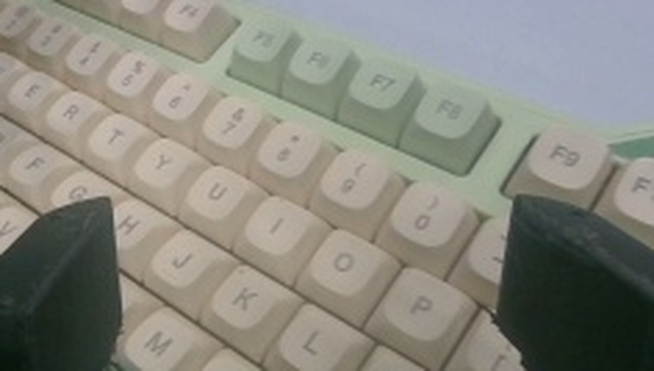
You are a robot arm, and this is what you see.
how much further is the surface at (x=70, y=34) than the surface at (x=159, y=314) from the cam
5.5 cm.
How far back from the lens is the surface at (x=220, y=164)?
15.9 cm.
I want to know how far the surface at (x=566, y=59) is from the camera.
21.3 cm.
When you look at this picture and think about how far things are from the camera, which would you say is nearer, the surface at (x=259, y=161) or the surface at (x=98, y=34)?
The surface at (x=259, y=161).
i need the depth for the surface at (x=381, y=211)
14.0 cm.
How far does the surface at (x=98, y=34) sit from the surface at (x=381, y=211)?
10.8 cm.
